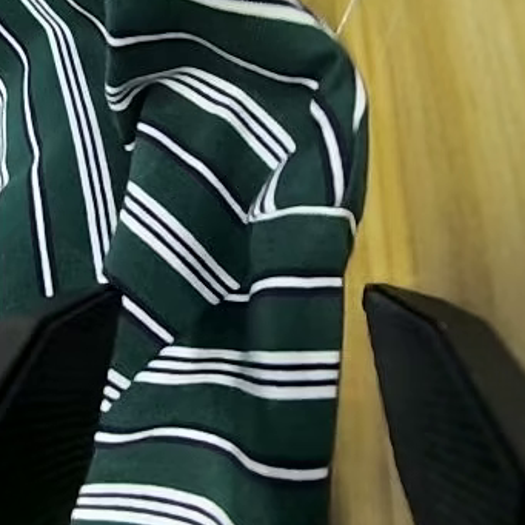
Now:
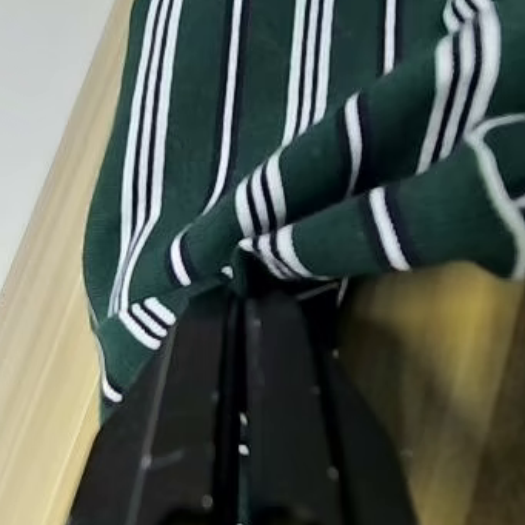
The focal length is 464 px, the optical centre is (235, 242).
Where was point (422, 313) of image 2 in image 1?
moved
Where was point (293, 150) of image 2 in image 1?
moved
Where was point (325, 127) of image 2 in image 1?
moved
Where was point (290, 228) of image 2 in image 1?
moved
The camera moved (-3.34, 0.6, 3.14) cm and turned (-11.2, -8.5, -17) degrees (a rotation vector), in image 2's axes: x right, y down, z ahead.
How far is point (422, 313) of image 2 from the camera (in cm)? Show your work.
Same point in image 1: it moved, so can't triangulate
Depth by eye ≈ 8.8 cm
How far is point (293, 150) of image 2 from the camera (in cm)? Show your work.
Same point in image 1: it moved, so can't triangulate
Depth by eye ≈ 8.9 cm
